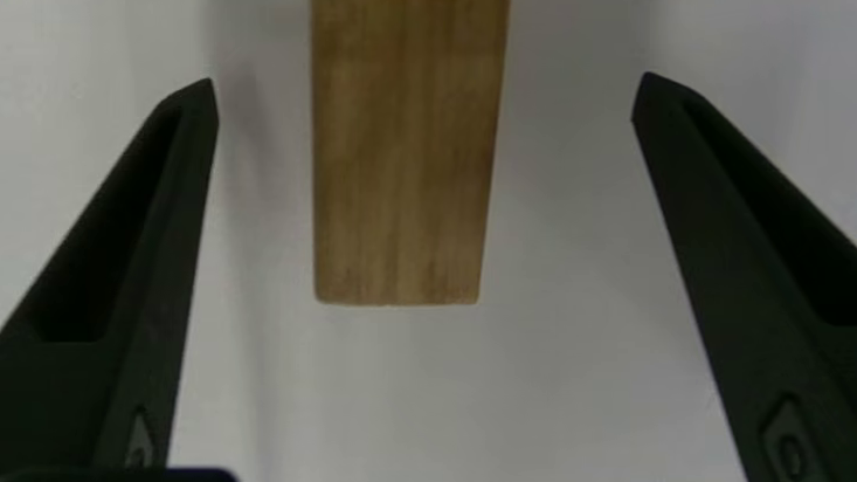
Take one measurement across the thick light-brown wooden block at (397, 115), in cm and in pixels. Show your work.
Actual size: about 2.6 cm
Endpoints: (312, 115), (497, 115)
Size in the image = 497 - 312 = 185 px
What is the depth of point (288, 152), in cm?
15.1
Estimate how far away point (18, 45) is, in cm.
13.9
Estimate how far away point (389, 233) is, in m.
0.11
